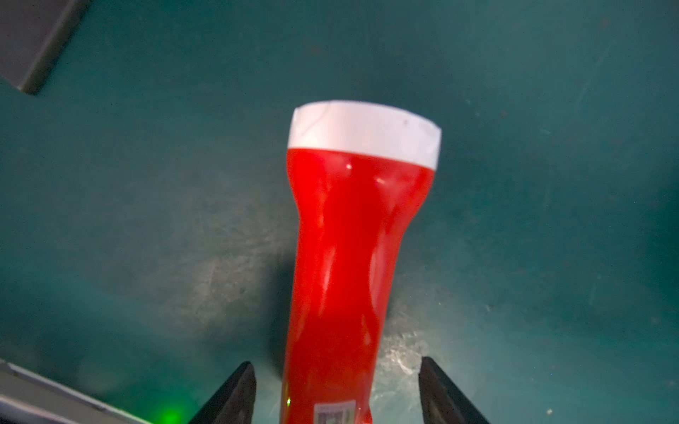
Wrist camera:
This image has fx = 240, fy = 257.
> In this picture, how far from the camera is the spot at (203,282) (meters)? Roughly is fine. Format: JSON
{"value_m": 0.11}
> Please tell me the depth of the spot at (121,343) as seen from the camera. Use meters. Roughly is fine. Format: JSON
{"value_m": 0.11}
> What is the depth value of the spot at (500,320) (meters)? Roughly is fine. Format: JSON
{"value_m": 0.12}
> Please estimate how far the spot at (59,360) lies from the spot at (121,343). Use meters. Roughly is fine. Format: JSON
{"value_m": 0.03}
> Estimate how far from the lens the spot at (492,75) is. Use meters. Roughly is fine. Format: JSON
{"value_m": 0.10}
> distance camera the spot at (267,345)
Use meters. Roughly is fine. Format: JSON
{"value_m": 0.11}
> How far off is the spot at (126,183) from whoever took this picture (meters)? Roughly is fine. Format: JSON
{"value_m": 0.10}
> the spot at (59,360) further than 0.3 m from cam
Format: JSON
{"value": false}
